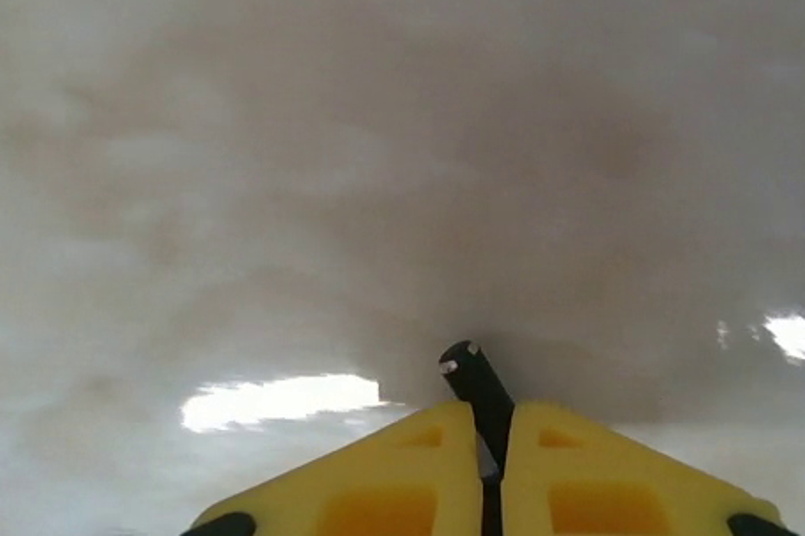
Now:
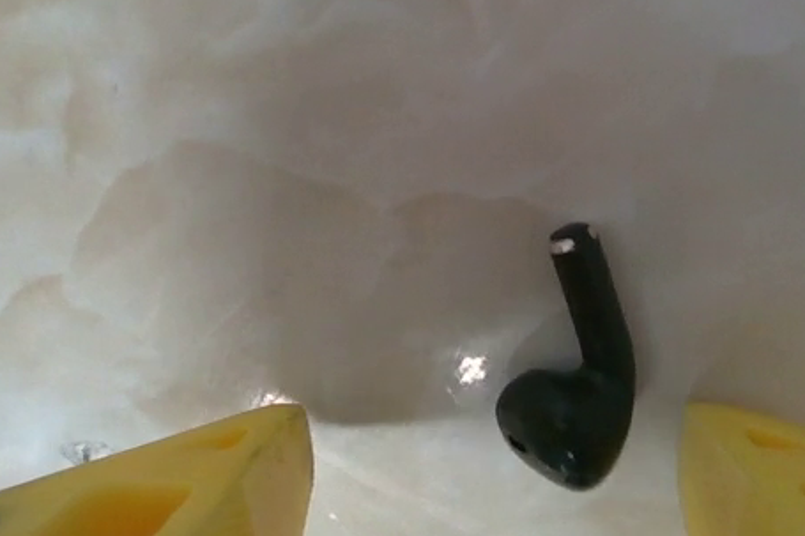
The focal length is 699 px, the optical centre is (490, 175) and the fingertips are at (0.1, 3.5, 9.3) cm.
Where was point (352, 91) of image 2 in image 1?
[431, 238]
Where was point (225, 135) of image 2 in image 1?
[307, 264]
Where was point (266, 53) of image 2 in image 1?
[354, 199]
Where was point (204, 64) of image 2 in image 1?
[291, 202]
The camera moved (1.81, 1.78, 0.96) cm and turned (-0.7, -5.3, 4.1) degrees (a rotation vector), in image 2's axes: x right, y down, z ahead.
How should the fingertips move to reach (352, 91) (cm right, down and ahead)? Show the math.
In image 1: (431, 238)
Lens distortion: small
Corrected for the turn = (431, 238) rotated by (0.7, 5.3, -4.1) degrees = (500, 231)
Shift in x = 500 - 352 = 148 px
Pixels from centre = 500 - 490 = 10 px
Depth = (focal length * move right - pixels from centre * move ahead) / shift = (699 * 1.81 - 10 * 0.96) / 148 = (1265.19 - 9.6) / 148 = 1255.59 / 148 = 8.5 cm
Right of the camera = (x - centre x) * depth / focal length = (352 - 490) * 8.5 / 699 = -1.7 cm
Down from the camera = (y - centre y) * depth / focal length = (91 - 175) * 8.5 / 699 = -1.0 cm
From the fingertips = (right, down, depth) - fingertips = (-1.7, -1.0, 8.5) - (0.1, 3.5, 9.3) = (-1.8, -4.5, -0.8) cm
Is that point where the fingertips would close? no
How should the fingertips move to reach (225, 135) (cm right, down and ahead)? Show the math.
In image 1: (307, 264)
Lens distortion: small
Corrected for the turn = (307, 264) rotated by (0.7, 5.3, -4.1) degrees = (381, 264)
Shift in x = 381 - 225 = 156 px
Pixels from centre = 381 - 490 = -109 px
Depth = (focal length * move right - pixels from centre * move ahead) / shift = (699 * 1.81 - (-109) * 0.96) / 156 = (1265.19 - (-104.64)) / 156 = 1369.83 / 156 = 8.8 cm
Right of the camera = (x - centre x) * depth / focal length = (225 - 490) * 8.8 / 699 = -3.3 cm
Down from the camera = (y - centre y) * depth / focal length = (135 - 175) * 8.8 / 699 = -0.5 cm
From the fingertips = (right, down, depth) - fingertips = (-3.3, -0.5, 8.8) - (0.1, 3.5, 9.3) = (-3.4, -4.0, -0.5) cm
Is that point where the fingertips would close? no
